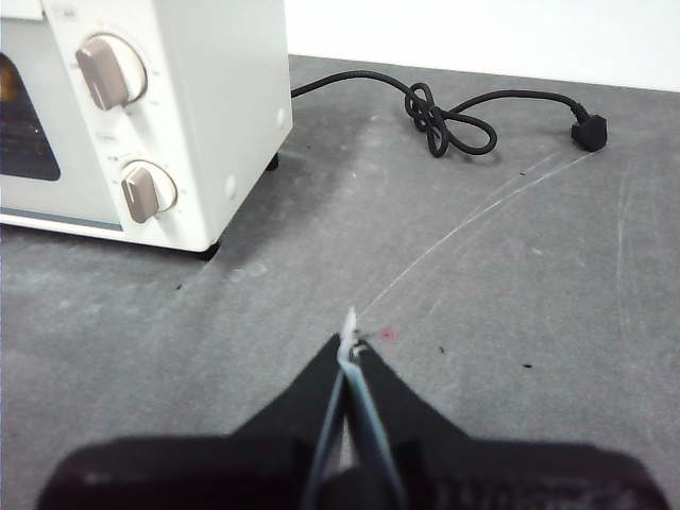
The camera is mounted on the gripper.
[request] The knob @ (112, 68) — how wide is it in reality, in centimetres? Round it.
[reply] Roughly 3 cm.
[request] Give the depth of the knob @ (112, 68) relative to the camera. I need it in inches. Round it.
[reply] 10 in.
